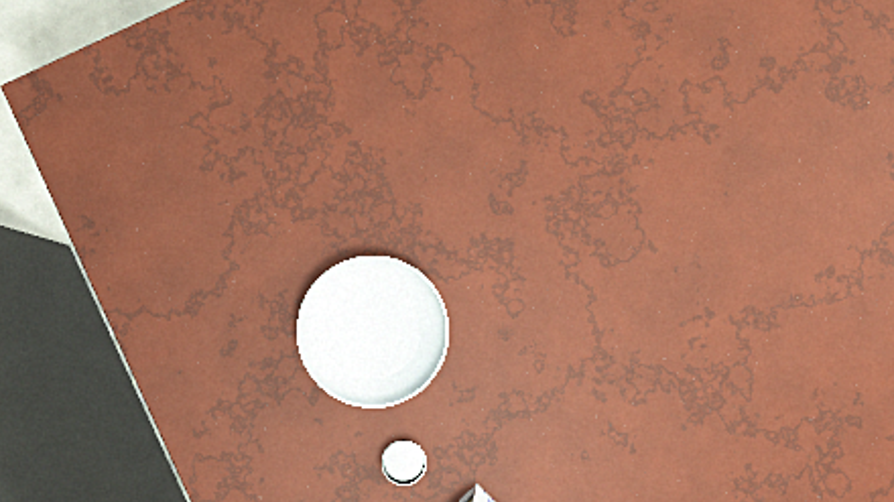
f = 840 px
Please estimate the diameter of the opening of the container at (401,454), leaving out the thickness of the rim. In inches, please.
about 1.8 inches

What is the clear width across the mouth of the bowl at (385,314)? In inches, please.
about 6.2 inches

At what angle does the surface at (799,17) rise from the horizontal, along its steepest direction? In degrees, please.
about 0°

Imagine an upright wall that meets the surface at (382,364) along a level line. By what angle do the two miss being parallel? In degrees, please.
about 89°

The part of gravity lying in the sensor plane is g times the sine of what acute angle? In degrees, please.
about 7°

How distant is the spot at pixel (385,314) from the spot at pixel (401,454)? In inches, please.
about 6.2 inches

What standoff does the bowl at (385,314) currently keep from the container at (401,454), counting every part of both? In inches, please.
about 1.8 inches

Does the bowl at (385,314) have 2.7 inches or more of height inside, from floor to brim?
no

